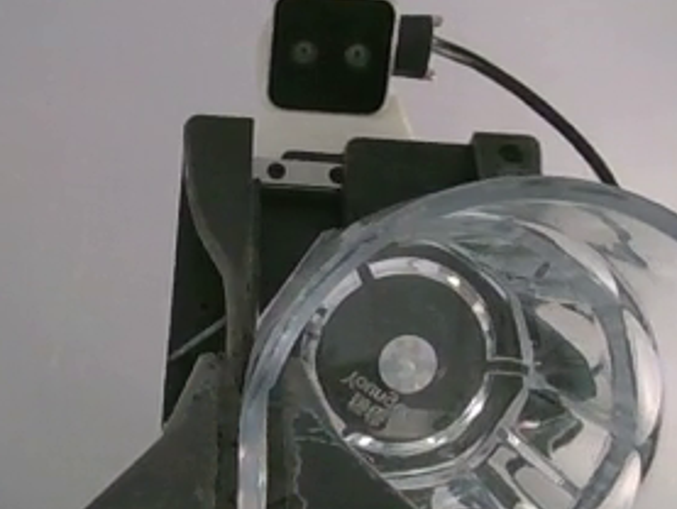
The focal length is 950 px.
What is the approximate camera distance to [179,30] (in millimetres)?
747

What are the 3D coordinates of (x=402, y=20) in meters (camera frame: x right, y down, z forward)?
(0.021, -0.079, 0.324)

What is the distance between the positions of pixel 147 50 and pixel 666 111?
425mm

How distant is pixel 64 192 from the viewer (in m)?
0.763

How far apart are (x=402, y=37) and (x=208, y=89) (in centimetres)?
45.5

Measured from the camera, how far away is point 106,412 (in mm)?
804

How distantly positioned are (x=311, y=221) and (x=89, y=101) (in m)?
0.497

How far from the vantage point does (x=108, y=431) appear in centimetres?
80.7

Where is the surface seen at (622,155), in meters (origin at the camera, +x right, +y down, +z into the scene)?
(0.233, -0.082, 0.805)

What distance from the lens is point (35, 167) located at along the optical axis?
757mm

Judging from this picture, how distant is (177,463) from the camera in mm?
98

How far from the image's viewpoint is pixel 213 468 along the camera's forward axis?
0.320 feet

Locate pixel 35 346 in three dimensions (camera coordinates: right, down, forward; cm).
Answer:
(-25.6, 7.7, 78.6)

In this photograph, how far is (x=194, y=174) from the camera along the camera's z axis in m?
0.280

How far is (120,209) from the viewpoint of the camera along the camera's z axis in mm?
770

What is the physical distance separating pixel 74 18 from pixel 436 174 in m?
0.518
